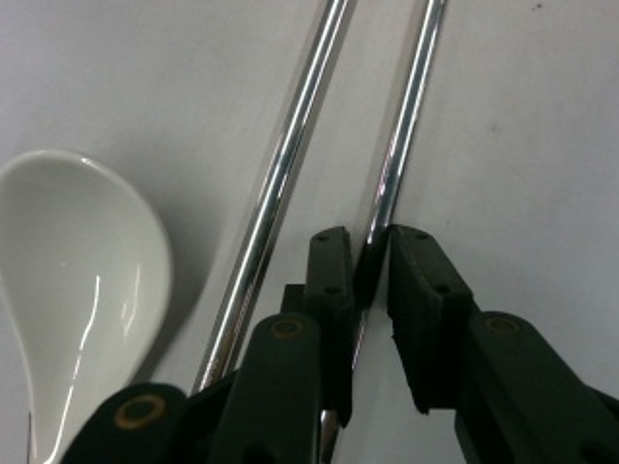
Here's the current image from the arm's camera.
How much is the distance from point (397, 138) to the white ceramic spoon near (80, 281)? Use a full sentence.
The vector from point (397, 138) to the white ceramic spoon near (80, 281) has a length of 9 centimetres.
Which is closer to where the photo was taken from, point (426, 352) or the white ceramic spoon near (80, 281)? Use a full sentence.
Of point (426, 352) and the white ceramic spoon near (80, 281), the shallower in depth is point (426, 352).
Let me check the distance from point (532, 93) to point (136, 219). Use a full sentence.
Taking depth into account, point (532, 93) and point (136, 219) are 10 centimetres apart.
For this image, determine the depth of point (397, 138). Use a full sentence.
In this image, the depth of point (397, 138) is roughly 10 centimetres.
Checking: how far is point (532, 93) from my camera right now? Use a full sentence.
From the lens, point (532, 93) is about 10 centimetres away.
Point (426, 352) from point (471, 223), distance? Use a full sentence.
The distance from point (426, 352) to point (471, 223) is 4 centimetres.
